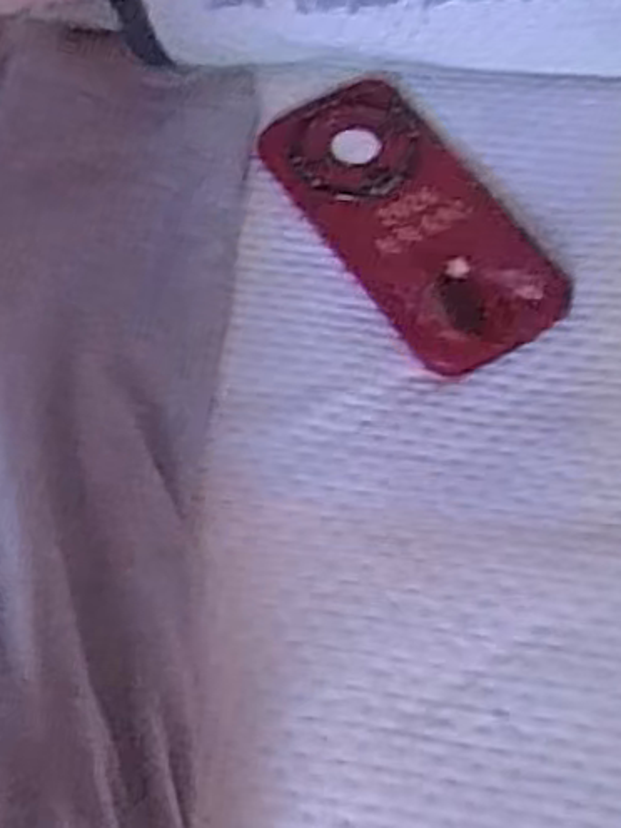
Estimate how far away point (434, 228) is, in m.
0.54
